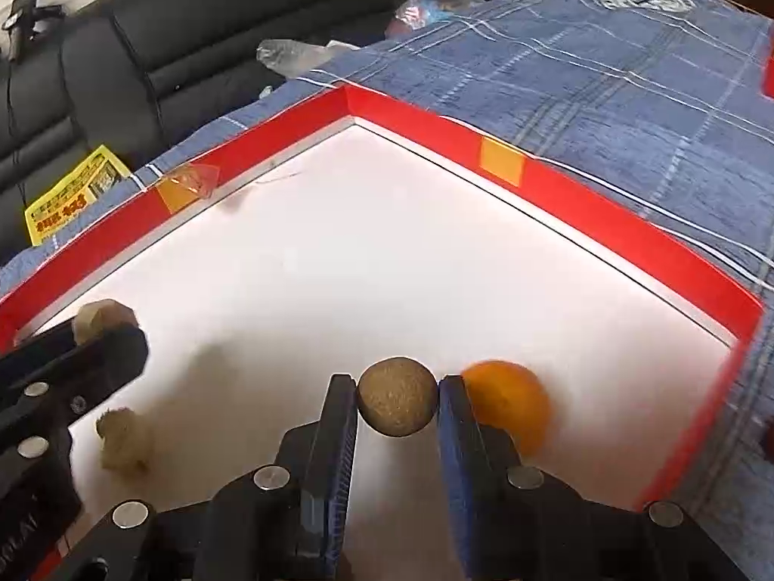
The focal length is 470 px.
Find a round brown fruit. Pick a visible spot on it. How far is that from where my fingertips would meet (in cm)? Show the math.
Where the fingertips would meet: pixel (397, 408), depth ~ 12.9 cm
Round brown fruit: pixel (398, 396), depth ~ 11.0 cm
Forward = object depth - fingertip depth = 11.0 - 12.9 = -1.9 cm
Right of the fingertips ~ 0.0 cm
Down from the fingertips ~ -0.8 cm
Distance = sqrt(forward**2 + right**2 + down**2) = sqrt((-1.9)**2 + 0.0**2 + (-0.8)**2) = 2.1 cm
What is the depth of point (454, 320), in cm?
17.8
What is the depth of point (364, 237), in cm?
21.7
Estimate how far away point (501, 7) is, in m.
0.41
